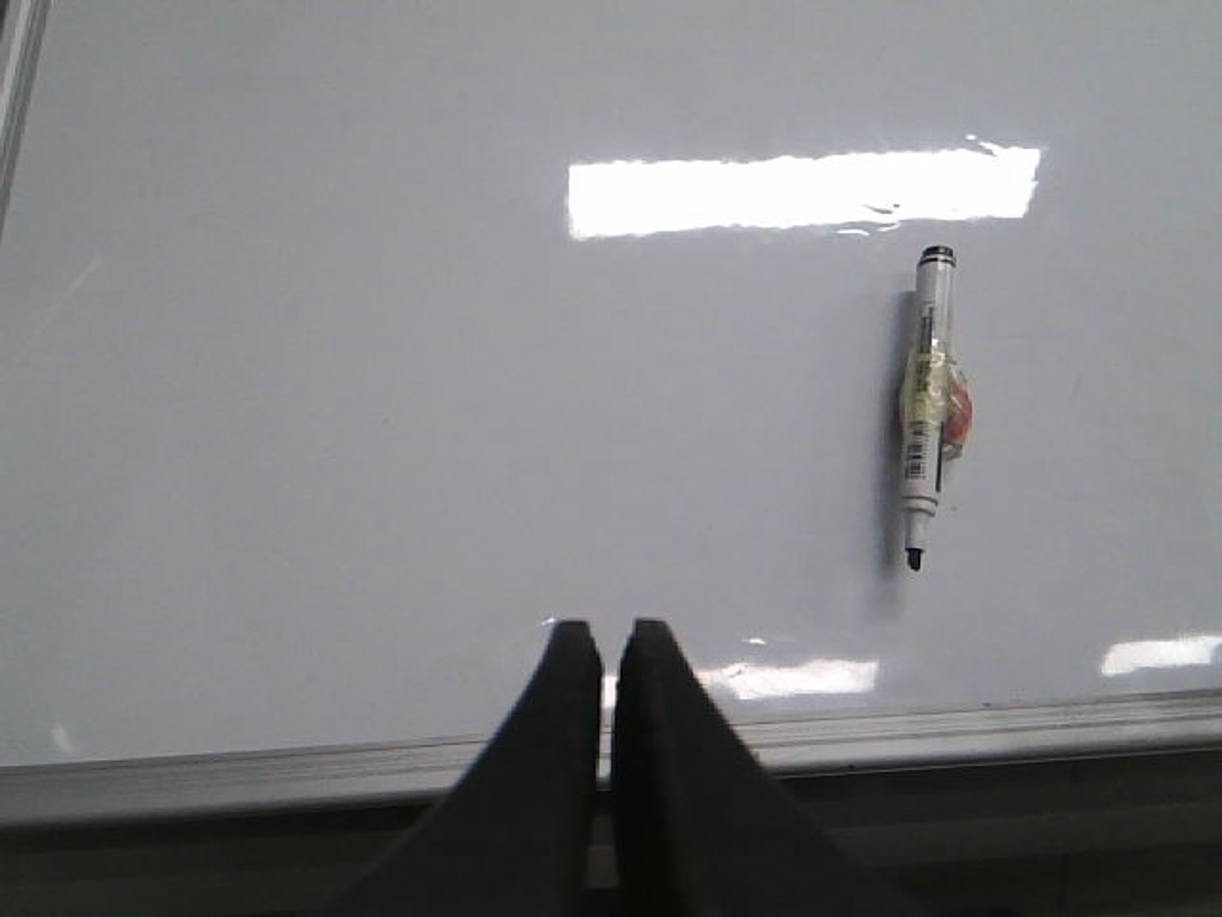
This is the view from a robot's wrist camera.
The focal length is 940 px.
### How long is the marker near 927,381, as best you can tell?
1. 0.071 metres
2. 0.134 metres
2

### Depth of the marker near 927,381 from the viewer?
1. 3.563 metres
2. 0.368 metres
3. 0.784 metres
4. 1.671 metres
2

